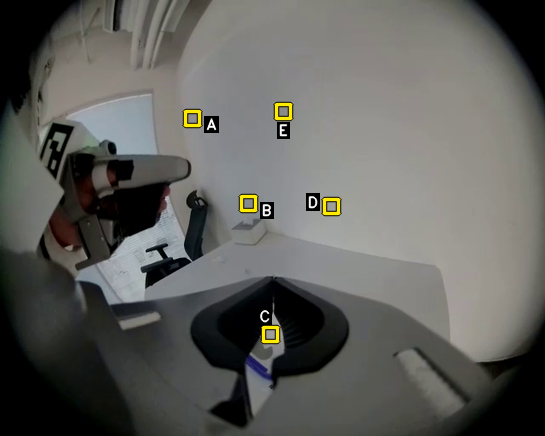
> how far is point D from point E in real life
13.1 inches
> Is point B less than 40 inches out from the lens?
Yes
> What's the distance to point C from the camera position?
8.1 inches
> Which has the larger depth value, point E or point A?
Point A
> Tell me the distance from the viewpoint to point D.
14.4 inches
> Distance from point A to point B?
35.0 inches
